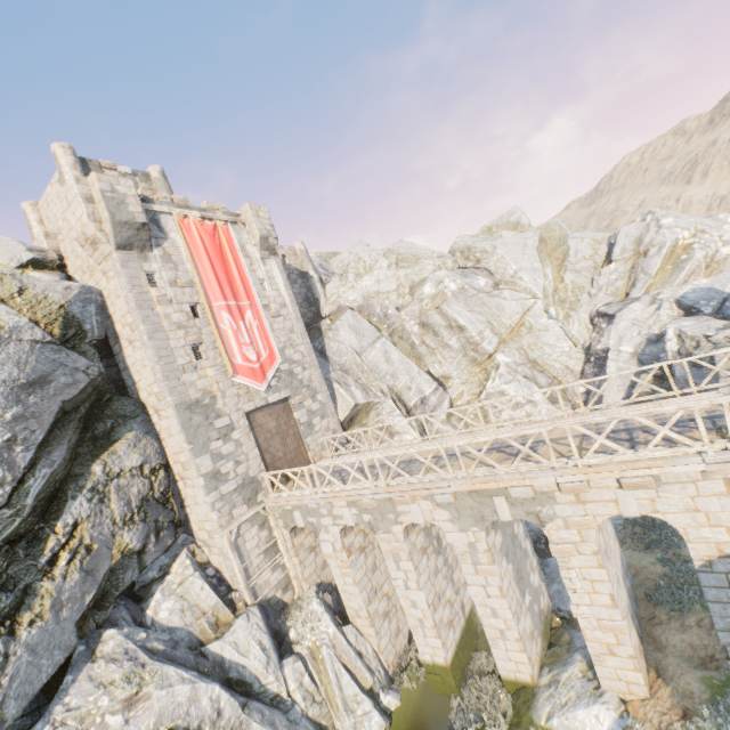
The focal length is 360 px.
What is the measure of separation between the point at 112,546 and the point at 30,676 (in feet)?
11.4

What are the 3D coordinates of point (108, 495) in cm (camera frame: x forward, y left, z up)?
(1273, 893, -456)

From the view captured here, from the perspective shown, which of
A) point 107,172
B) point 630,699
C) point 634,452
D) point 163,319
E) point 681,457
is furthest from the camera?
point 107,172

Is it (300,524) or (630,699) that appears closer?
(630,699)

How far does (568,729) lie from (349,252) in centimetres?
3210

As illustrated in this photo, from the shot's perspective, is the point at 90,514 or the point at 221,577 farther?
the point at 221,577

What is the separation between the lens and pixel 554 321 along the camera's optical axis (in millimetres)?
26016

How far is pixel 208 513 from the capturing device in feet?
48.3

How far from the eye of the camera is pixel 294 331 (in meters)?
21.1

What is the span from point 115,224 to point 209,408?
26.4 feet

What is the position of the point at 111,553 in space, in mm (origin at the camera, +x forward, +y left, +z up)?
(12094, 8409, -6255)

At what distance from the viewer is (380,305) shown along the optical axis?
1156 inches

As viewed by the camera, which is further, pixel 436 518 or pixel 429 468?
pixel 429 468

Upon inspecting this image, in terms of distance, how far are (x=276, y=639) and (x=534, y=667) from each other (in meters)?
9.46

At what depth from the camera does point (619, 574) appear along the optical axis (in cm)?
1138

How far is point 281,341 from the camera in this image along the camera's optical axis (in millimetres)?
20016

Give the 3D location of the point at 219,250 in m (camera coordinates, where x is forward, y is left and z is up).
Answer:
(18.11, 7.22, 5.69)

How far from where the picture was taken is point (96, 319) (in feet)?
48.1

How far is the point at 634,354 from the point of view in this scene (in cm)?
2180

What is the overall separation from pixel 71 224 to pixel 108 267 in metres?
2.19

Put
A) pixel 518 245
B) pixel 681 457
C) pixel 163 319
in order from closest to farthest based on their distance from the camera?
pixel 681 457 → pixel 163 319 → pixel 518 245

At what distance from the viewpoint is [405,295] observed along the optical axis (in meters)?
29.9

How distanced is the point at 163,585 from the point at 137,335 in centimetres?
959
